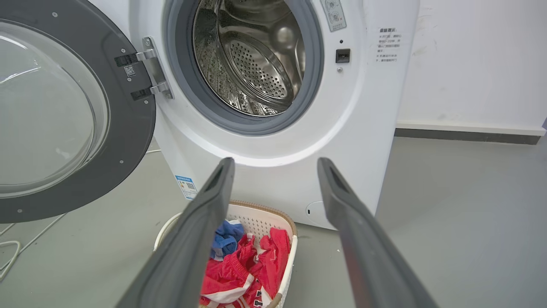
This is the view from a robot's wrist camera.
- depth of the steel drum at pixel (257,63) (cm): 78.2
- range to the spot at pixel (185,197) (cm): 75.9
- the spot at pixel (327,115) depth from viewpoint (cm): 41.7
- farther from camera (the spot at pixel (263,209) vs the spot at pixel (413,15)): spot at pixel (263,209)
